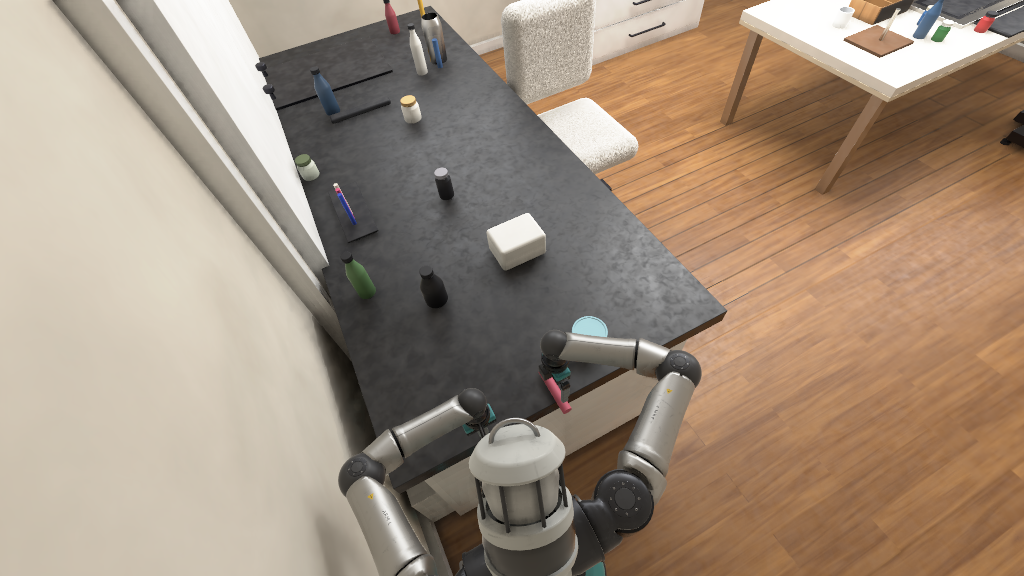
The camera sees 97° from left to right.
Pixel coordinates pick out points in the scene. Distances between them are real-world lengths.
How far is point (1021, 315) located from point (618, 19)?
3.158 m

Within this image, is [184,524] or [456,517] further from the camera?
[456,517]

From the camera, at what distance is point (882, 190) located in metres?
2.773

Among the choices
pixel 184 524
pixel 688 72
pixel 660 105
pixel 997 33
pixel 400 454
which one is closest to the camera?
pixel 184 524

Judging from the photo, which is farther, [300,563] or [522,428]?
[300,563]

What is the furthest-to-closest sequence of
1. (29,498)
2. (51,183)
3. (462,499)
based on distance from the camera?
(462,499) > (51,183) > (29,498)

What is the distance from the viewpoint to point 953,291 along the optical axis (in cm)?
233.4

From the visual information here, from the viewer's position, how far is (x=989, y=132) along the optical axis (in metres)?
2.992

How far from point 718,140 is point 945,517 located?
2397 mm

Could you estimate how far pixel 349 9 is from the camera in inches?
134.62

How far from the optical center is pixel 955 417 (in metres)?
1.977

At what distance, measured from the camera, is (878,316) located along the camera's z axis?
2.286 m

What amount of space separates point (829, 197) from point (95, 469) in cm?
339.8

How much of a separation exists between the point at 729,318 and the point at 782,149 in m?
1.483

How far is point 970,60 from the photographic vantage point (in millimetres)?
2289

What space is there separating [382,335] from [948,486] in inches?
90.86

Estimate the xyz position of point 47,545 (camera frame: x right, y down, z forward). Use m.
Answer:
(-0.381, 0.211, 0.370)

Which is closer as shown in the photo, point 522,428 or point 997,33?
point 522,428

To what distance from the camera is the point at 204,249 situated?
0.957 metres

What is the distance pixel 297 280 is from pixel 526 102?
1.454 meters

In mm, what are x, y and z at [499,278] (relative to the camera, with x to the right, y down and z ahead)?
(-43, -32, 1541)

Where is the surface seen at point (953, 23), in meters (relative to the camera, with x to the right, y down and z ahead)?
(2.212, -1.325, 2.262)

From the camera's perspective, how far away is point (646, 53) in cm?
389.6
